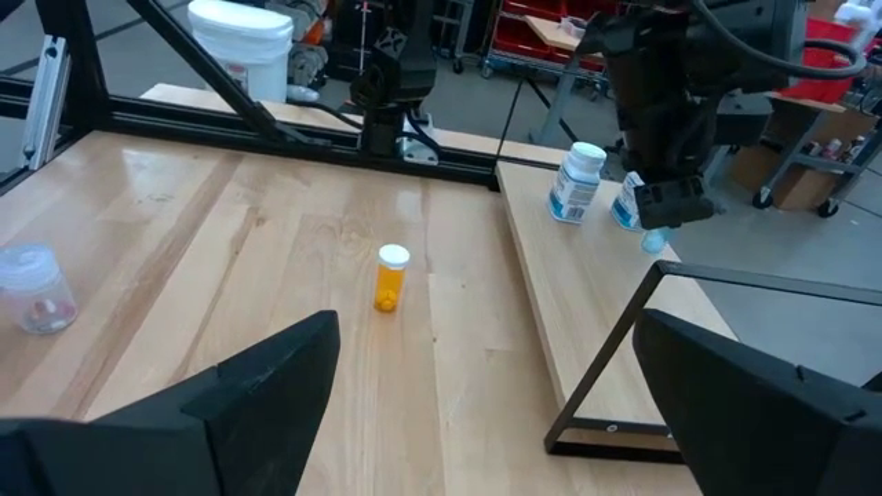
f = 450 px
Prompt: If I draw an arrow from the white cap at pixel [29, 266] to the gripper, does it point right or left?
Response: right

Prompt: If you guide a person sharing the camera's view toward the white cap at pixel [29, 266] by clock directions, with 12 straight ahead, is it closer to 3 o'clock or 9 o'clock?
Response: 9 o'clock

